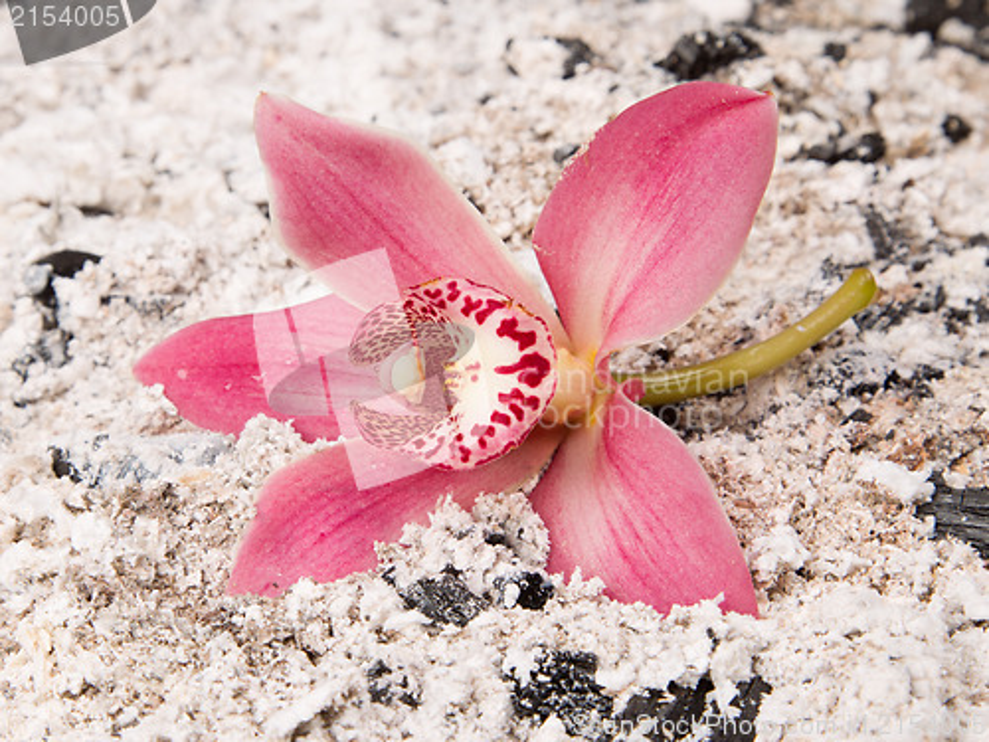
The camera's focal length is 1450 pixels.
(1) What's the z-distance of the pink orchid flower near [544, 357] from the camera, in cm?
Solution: Around 17.3 cm.
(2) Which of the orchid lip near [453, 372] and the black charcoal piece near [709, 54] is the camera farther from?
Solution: The black charcoal piece.
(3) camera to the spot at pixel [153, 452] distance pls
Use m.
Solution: Around 0.188 m.
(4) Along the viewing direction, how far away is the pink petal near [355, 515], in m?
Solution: Around 0.175 m.
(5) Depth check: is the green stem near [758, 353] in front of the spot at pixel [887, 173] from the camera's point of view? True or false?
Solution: True.
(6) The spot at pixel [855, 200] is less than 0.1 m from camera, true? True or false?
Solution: False.
